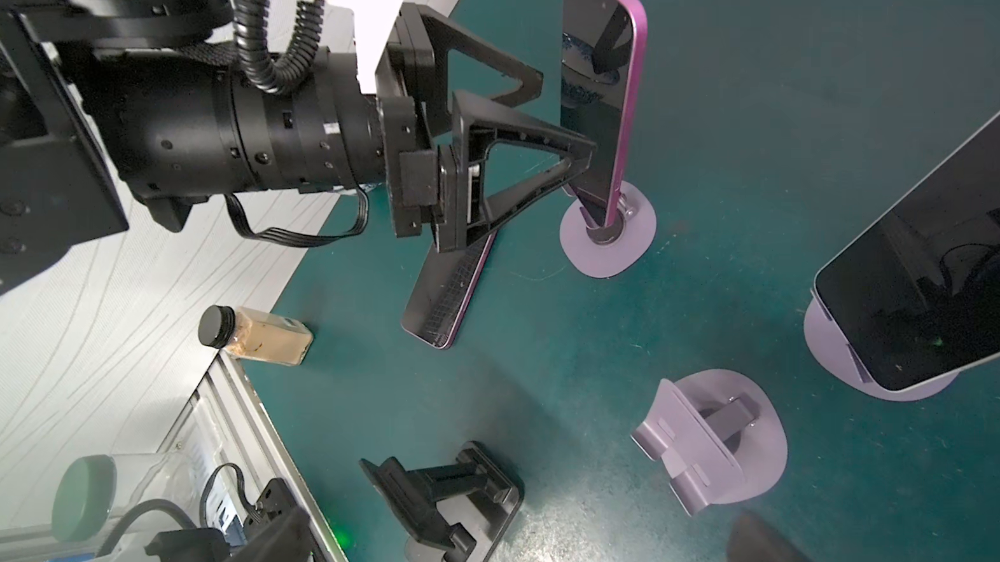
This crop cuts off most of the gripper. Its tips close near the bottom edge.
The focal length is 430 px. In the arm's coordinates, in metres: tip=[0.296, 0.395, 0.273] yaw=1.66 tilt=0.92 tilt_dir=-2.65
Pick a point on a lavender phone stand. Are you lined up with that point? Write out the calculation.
Lavender phone stand: at (833, 352)
Spot straight below the gripper: (677, 493)
Error right in the picture ~ 0.110 m
Error up in the picture ~ 0.085 m
Picture right, in the arm's axes = (cos(yaw), sin(yaw)) = (cos(1.66), sin(1.66)) = (-0.089, 0.996)
Picture up, in the arm's axes = (-sin(yaw), cos(yaw)) = (-0.996, -0.089)
Move = error right * picture right + error up * picture up = 0.110 * (-0.089, 0.996) + 0.085 * (-0.996, -0.089) = (-0.094, 0.102) m
Goal = tip + move = (0.296, 0.395) + (-0.094, 0.102) = (0.202, 0.497) m
Length of the move = sqrt((-0.094)**2 + 0.102**2) = 0.139 m
Lined up (within 0.02 m)? 0.139 >= 0.02, so no
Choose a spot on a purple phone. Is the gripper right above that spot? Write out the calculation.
Purple phone: at (604, 13)
Spot straight below the gripper: (677, 493)
Error right in the picture ~ 0.018 m, after correcting for the viewing angle (in raw pixels, the point is left of the landing spot)
Error up in the picture ~ 0.213 m
Picture right, in the arm's axes = (cos(yaw), sin(yaw)) = (cos(1.66), sin(1.66)) = (-0.089, 0.996)
Picture up, in the arm's axes = (-sin(yaw), cos(yaw)) = (-0.996, -0.089)
Move = error right * picture right + error up * picture up = 0.018 * (-0.089, 0.996) + 0.213 * (-0.996, -0.089) = (-0.214, -0.001) m
Goal = tip + move = (0.296, 0.395) + (-0.214, -0.001) = (0.082, 0.394) m
Length of the move = sqrt((-0.214)**2 + (-0.001)**2) = 0.214 m
Lined up (within 0.02 m)? 0.214 >= 0.02, so no
